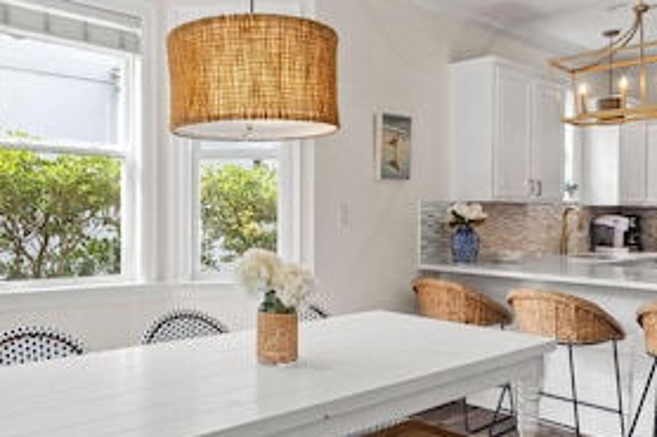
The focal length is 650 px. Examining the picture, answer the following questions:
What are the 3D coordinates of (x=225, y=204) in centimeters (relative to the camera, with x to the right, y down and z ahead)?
(-62, -8, 376)

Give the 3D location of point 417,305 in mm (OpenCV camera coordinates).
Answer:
(559, 581, 4414)

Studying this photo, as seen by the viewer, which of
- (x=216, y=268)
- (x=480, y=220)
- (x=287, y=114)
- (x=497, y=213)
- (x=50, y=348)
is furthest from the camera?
(x=497, y=213)

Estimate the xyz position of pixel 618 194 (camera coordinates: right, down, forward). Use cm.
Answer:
(260, -21, 633)

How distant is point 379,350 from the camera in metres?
2.31

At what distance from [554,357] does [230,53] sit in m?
3.07

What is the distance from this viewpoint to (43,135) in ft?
10.5

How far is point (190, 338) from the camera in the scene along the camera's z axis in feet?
8.26

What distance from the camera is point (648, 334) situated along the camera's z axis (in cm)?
322

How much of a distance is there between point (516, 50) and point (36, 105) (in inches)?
148

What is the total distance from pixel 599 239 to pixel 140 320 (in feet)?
15.8

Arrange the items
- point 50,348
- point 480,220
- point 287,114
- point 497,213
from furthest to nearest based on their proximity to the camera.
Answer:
point 497,213
point 480,220
point 50,348
point 287,114

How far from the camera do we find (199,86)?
1791 mm

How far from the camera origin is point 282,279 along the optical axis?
2.01 m

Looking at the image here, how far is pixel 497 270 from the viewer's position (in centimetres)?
420

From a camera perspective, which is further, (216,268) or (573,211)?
(573,211)

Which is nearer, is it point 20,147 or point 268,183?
point 20,147

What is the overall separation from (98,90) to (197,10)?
2.36ft

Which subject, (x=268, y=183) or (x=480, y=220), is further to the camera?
(x=480, y=220)

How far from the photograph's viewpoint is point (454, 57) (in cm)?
476

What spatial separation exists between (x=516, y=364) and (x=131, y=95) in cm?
239

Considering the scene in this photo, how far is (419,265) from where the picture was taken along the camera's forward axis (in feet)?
14.6

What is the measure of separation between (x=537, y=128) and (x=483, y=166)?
705mm
